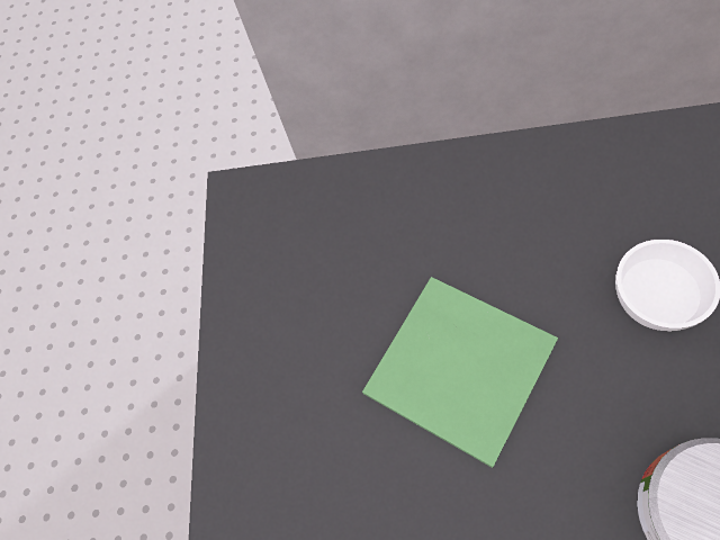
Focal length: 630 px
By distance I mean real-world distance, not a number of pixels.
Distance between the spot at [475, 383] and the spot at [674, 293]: 16.1 centimetres
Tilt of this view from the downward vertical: 26°
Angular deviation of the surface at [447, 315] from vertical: 90°
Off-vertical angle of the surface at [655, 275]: 90°
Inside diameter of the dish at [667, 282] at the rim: 6.3 centimetres
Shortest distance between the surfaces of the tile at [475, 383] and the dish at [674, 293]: 5.1 centimetres
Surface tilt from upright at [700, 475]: 90°
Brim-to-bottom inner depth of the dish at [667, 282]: 1.8 centimetres
